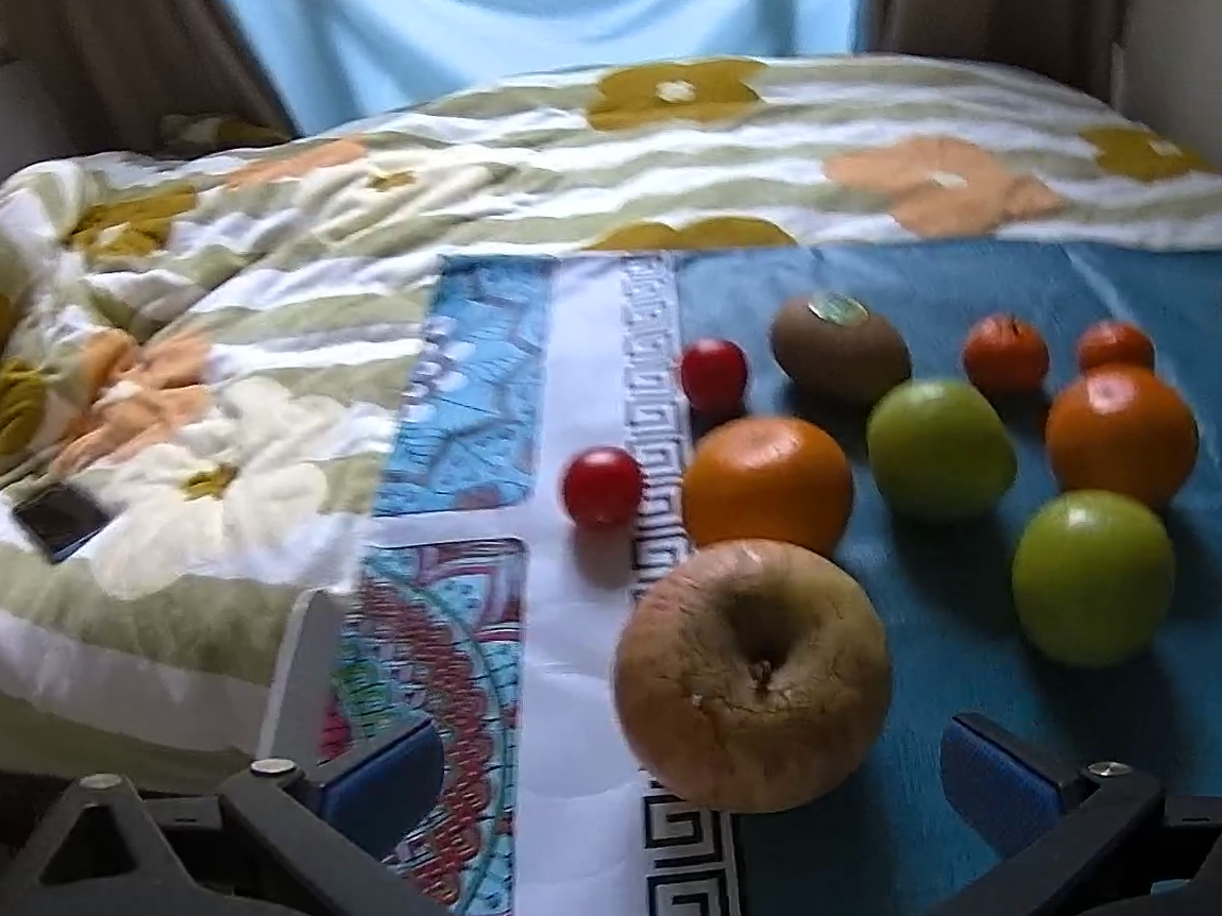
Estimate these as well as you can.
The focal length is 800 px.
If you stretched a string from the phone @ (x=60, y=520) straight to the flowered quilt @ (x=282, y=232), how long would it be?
around 49.1 centimeters

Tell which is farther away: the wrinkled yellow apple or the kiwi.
the kiwi

